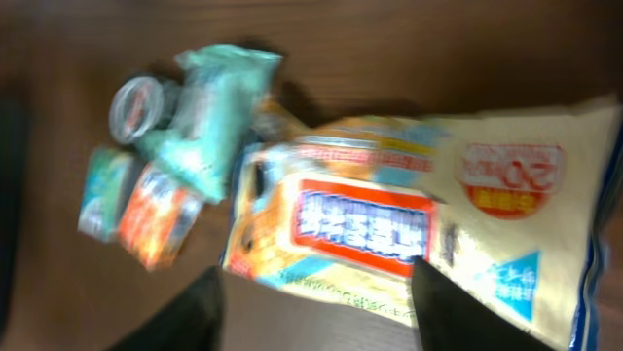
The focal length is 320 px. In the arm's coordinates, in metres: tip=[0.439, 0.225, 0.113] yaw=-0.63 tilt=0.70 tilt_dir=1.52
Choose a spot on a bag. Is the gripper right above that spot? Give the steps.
Bag: at (388, 224)
Where the gripper would land: (371, 261)
Gap right in the image ≈ 0.010 m
Gap up in the image ≈ 0.018 m
Image right, in the arm's axes = (cos(yaw), sin(yaw)) = (cos(-0.63), sin(-0.63)) = (0.808, -0.589)
Image up, in the arm's axes = (-sin(yaw), cos(yaw)) = (0.589, 0.808)
Move = gap right · image right + gap up · image up = 0.010 · (0.808, -0.589) + 0.018 · (0.589, 0.808) = (0.019, 0.009) m
New position = tip + move = (0.439, 0.225) + (0.019, 0.009) = (0.458, 0.234) m
Distance to move = √(0.019² + 0.009²) = 0.021 m
Lined up (within 0.02 m)? 0.021 ≥ 0.02, so no
